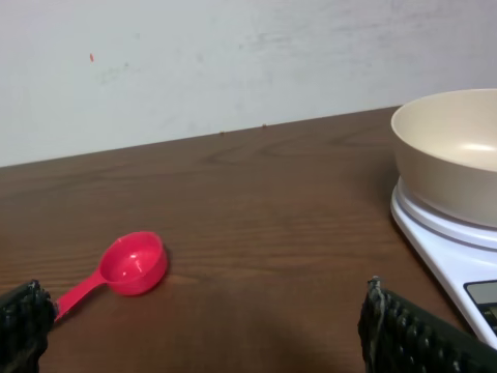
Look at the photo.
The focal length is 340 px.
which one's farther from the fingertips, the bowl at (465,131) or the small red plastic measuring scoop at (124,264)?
the bowl
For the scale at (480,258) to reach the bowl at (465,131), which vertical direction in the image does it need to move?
up
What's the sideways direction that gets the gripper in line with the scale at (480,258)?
right
